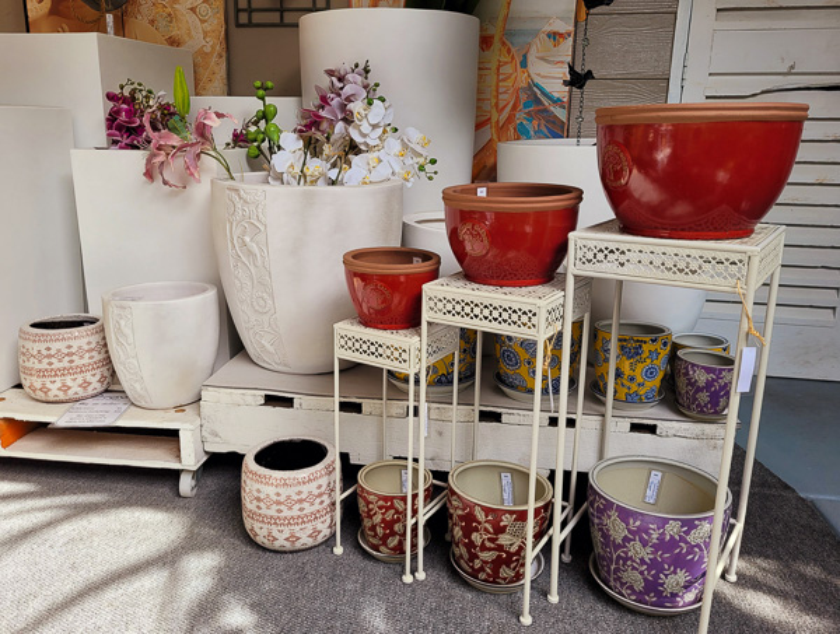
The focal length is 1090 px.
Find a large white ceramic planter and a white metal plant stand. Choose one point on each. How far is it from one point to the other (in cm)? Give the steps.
Large white ceramic planter: pixel (144, 228), depth ≈ 296.7 cm
White metal plant stand: pixel (520, 323), depth ≈ 223.4 cm
Difference in the image plane ≈ 98.6 cm
Depth difference = 296.7 - 223.4 = 73.3 cm
Distance = √(difference in the image plane² + depth difference²) = √(98.6² + 73.3²) = 122.9 cm
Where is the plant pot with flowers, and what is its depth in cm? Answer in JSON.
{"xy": [311, 217], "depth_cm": 265.0}
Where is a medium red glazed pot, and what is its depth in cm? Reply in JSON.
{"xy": [696, 164], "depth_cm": 205.2}
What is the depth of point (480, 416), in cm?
269.8
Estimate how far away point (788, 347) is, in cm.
354.7
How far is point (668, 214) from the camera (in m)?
2.115
